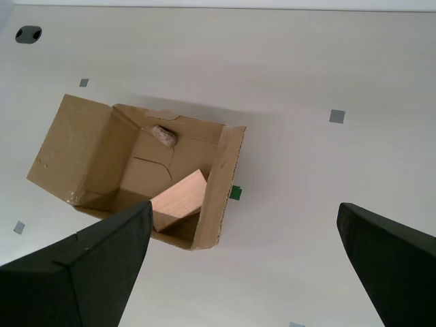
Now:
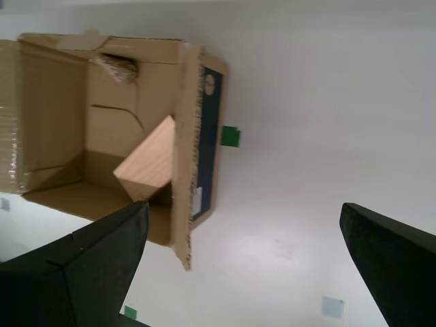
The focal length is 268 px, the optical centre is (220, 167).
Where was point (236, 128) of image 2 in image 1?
[239, 187]
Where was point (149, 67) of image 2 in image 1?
[185, 140]
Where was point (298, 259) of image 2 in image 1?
[273, 288]
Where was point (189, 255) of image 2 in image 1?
[219, 235]
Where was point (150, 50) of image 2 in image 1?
[197, 128]
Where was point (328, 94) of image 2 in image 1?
[300, 173]
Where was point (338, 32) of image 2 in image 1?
[307, 139]
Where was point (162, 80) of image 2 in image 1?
[193, 149]
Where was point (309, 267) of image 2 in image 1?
[281, 296]
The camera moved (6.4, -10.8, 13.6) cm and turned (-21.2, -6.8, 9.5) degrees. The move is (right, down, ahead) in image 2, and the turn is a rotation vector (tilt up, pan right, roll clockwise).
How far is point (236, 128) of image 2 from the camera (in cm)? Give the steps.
Match in image 1: (239, 187)
Lens distortion: small
With the camera's turn undone = (239, 187) rotated by (21.2, 6.8, -9.5) degrees = (268, 79)
Disparity in y = 79 − 128 = -49 px
Pixels from centre = 79 − 167 = -88 px
Depth = (focal length × move down − pixels from centre × move ahead) / disparity = (268 × (-10.8) − (-88) × 13.6) / (-49) = (-2894.4 − (-1196.8)) / (-49) = -1697.6 / (-49) = 34.6 cm
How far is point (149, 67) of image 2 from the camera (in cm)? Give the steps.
Match in image 1: (185, 140)
Lens distortion: small
With the camera's turn undone = (185, 140) rotated by (21.2, 6.8, -9.5) degrees = (202, 36)
Disparity in x = 202 − 149 = 53 px
Pixels from centre = 202 − 220 = -18 px
Depth = (focal length × move right − pixels from centre × move ahead) / disparity = (268 × 6.4 − (-18) × 13.6) / 53 = (1715.2 − (-244.8)) / 53 = 1960 / 53 = 37.0 cm
